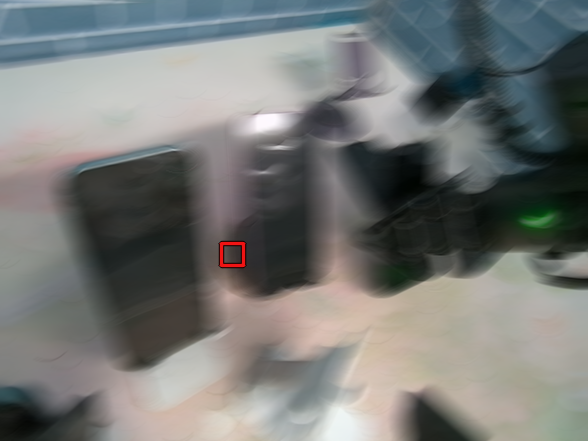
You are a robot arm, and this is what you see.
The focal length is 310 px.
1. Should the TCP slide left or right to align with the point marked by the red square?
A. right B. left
B
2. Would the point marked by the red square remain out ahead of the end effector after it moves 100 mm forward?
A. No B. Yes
B
